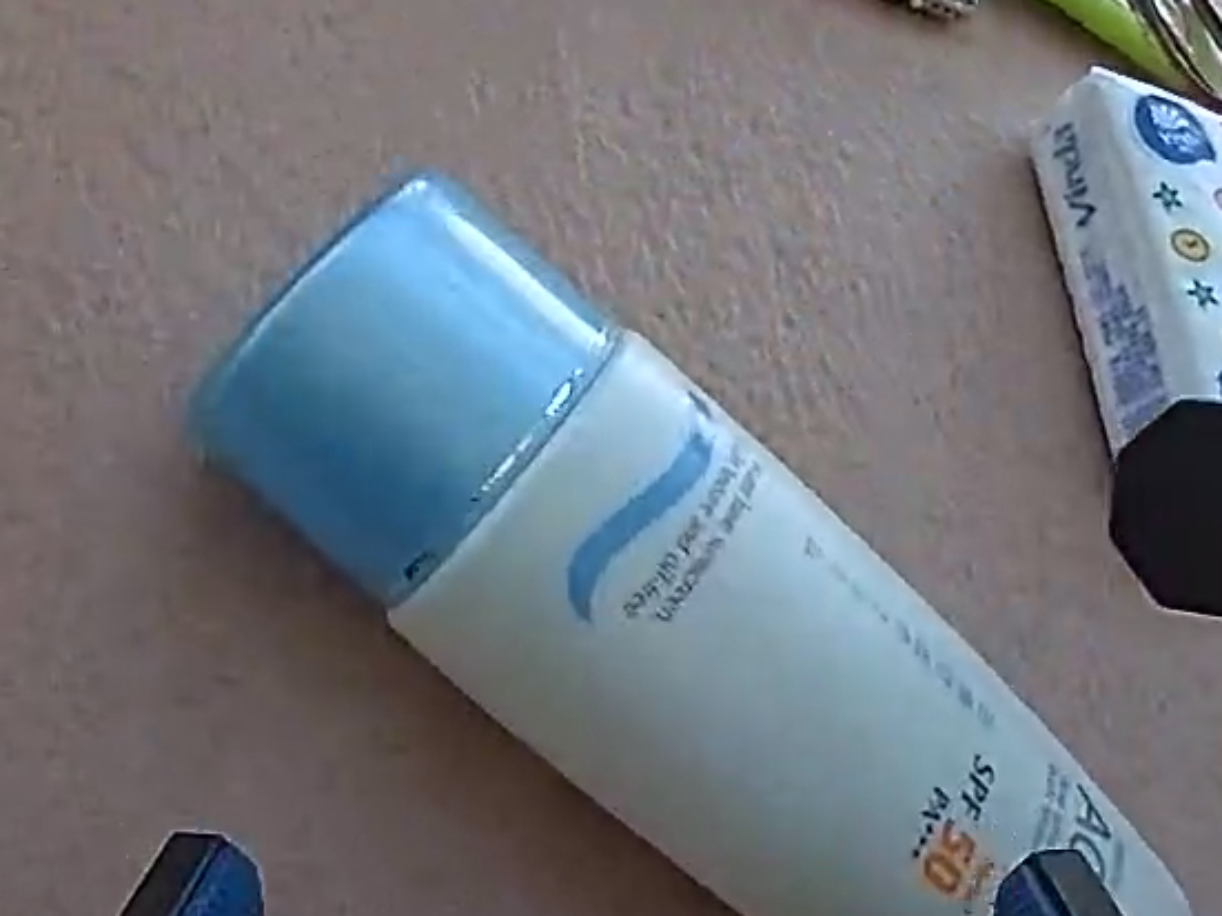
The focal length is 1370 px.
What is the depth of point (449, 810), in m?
0.147
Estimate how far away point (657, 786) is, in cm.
14.3
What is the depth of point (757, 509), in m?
0.147
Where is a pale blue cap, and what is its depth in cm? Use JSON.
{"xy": [429, 351], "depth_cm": 13.5}
